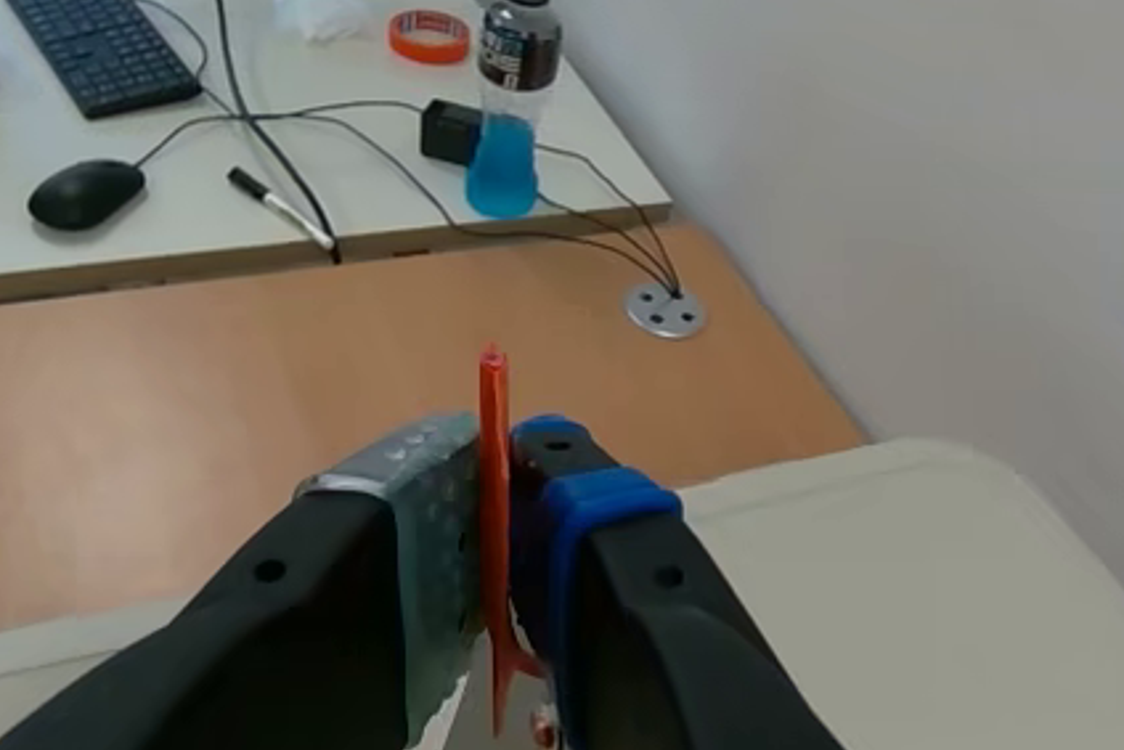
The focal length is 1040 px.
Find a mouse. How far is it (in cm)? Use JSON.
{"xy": [86, 192], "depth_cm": 86.3}
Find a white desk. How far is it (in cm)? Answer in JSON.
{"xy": [335, 72], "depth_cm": 109.8}
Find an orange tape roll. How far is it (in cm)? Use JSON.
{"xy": [430, 38], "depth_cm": 117.0}
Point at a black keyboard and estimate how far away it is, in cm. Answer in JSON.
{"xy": [78, 17], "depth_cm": 106.7}
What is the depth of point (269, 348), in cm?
82.2
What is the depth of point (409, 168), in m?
1.006
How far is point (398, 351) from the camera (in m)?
0.845
